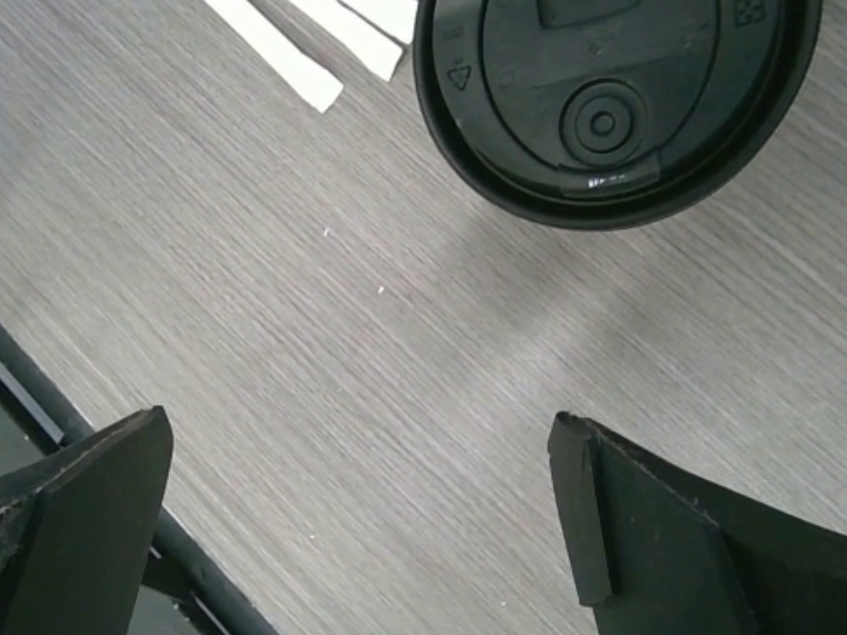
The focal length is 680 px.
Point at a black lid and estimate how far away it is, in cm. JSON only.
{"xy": [604, 70], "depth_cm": 14.5}
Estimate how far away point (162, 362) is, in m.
0.34
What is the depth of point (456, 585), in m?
0.30
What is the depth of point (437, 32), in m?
0.16
